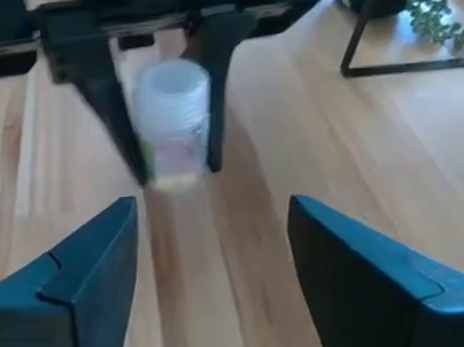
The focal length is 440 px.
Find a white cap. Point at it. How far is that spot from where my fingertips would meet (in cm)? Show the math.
Where the fingertips would meet: at (221, 213), depth ≈ 10.9 cm
White cap: at (172, 97), depth ≈ 18.0 cm
Ahead = object depth − fingertip depth = 18.0 − 10.9 = 7.1 cm
Right of the fingertips ≈ -1.4 cm
Down from the fingertips ≈ -3.6 cm
Straight-line distance = √(ahead² + right² + down²) = √(7.1² + (-1.4)² + (-3.6)²) = 8.1 cm
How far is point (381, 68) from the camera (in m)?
0.397
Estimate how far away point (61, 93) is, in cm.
36.4
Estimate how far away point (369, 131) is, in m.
0.346
